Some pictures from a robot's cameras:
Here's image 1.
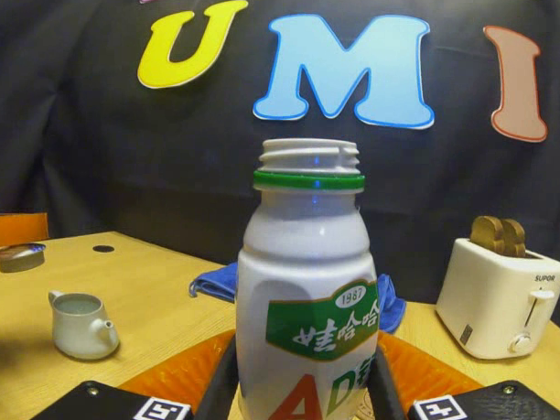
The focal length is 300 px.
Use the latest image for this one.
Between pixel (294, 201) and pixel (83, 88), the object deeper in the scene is pixel (83, 88).
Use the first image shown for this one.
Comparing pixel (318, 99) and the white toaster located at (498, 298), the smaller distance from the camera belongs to the white toaster located at (498, 298).
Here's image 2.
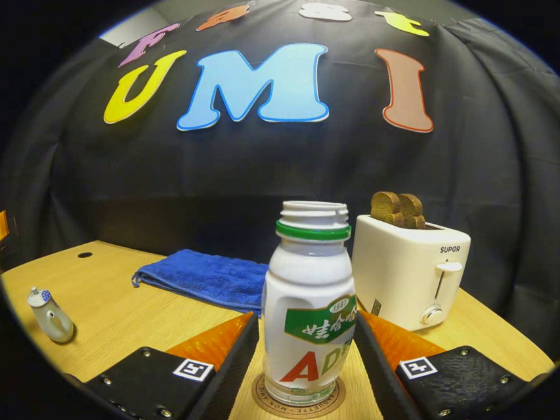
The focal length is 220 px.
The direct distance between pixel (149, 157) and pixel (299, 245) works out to 54 cm.
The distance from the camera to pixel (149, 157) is 46 cm.
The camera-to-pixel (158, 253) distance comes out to 52 cm.
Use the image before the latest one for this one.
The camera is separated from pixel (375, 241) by 52 cm.
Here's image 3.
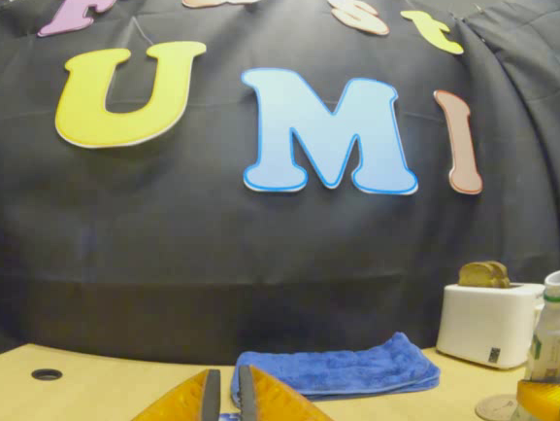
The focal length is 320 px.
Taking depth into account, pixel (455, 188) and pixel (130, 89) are 81 cm apart.
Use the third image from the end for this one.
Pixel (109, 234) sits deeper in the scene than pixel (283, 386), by 67 cm.
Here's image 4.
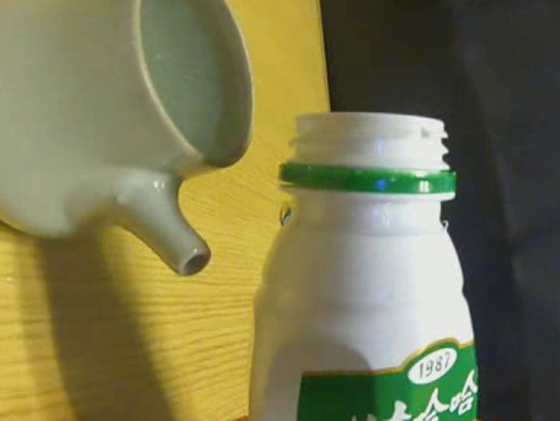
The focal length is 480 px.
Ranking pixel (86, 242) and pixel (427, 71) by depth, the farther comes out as pixel (427, 71).
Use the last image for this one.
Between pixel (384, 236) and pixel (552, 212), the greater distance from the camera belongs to pixel (552, 212).
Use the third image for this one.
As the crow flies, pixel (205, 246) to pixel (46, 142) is 43 cm.
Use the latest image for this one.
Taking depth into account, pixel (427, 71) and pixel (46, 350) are 47 cm apart.
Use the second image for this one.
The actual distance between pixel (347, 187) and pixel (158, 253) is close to 54 cm.
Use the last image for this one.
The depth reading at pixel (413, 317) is 8 cm.
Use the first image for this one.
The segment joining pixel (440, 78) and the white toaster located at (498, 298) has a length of 45 cm.
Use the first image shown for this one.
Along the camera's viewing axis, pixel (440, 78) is 44 cm out.
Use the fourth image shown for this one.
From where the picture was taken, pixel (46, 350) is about 16 cm away.
